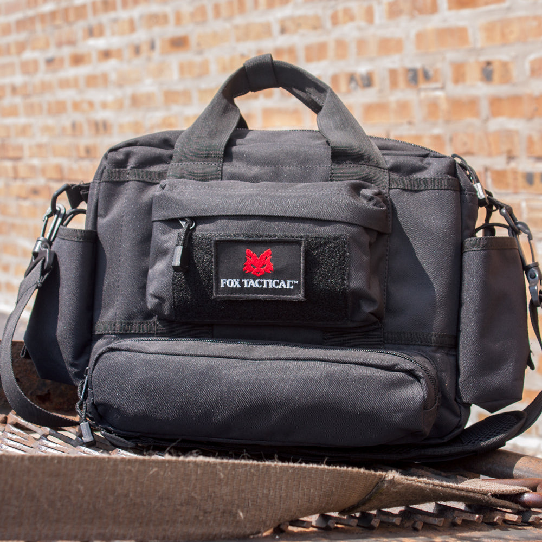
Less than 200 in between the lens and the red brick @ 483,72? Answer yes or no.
yes
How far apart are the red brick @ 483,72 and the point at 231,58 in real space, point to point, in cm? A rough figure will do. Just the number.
100
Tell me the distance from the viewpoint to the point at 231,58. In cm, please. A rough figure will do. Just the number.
337
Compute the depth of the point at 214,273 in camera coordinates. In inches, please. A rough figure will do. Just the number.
80
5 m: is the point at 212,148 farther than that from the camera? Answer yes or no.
no
